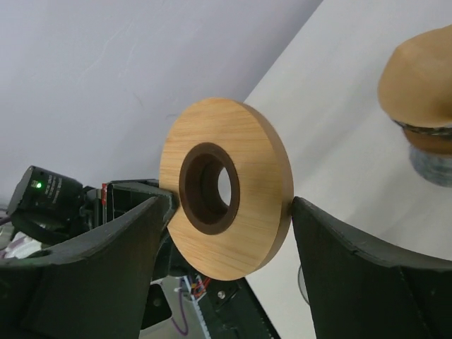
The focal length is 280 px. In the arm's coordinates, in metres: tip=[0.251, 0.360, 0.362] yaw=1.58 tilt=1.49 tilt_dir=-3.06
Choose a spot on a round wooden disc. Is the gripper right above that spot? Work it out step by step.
Round wooden disc: at (227, 241)
Where the gripper would land: (249, 214)
Error right in the image ≈ -0.026 m
Error up in the image ≈ -0.009 m
Image right, in the arm's axes = (cos(yaw), sin(yaw)) = (cos(1.58), sin(1.58)) = (-0.009, 1.000)
Image up, in the arm's axes = (-sin(yaw), cos(yaw)) = (-1.000, -0.009)
Move = error right · image right + error up · image up = -0.026 · (-0.009, 1.000) + (-0.009) · (-1.000, -0.009) = (0.009, -0.026) m
Goal = tip + move = (0.251, 0.360) + (0.009, -0.026) = (0.260, 0.334) m
Length of the move = √(0.009² + (-0.026)²) = 0.028 m
Lined up (within 0.02 m)? 0.028 ≥ 0.02, so no
